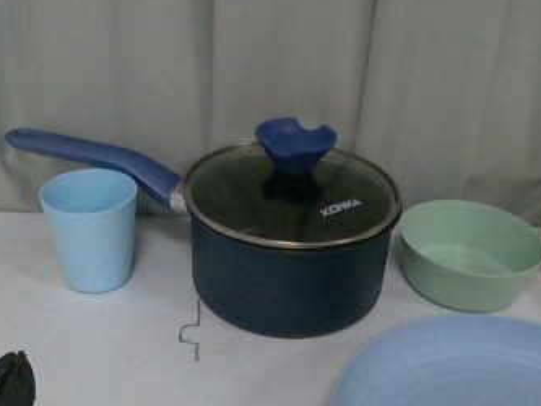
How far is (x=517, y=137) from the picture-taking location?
609 millimetres

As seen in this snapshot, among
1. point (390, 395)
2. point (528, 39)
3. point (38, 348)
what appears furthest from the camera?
point (528, 39)

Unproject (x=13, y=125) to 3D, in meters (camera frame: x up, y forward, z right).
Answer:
(0.070, 0.576, -0.233)

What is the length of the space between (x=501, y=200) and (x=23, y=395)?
2.017ft

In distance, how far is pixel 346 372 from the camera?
41.4cm

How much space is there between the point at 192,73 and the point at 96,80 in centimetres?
8.2

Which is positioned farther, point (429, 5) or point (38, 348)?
point (429, 5)

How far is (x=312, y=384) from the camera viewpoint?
0.460 metres

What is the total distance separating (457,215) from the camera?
0.614m

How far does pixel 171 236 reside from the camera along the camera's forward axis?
24.34 inches

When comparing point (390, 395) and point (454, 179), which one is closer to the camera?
point (390, 395)

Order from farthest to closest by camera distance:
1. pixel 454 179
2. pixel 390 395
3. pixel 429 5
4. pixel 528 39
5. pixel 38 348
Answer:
pixel 454 179 → pixel 528 39 → pixel 429 5 → pixel 38 348 → pixel 390 395

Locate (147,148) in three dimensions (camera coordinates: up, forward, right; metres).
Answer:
(0.049, 0.586, -0.113)

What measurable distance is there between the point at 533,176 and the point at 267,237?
1.024 feet

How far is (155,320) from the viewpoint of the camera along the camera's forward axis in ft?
1.678

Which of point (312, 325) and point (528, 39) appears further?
point (528, 39)

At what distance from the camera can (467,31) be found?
21.06 inches

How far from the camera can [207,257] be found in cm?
49.7

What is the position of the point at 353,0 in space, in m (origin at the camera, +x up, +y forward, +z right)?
(0.160, 0.522, 0.065)

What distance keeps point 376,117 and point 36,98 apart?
0.298 meters

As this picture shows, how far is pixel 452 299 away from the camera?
0.540m

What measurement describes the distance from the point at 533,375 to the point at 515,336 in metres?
0.029

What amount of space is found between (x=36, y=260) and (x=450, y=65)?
1.299ft
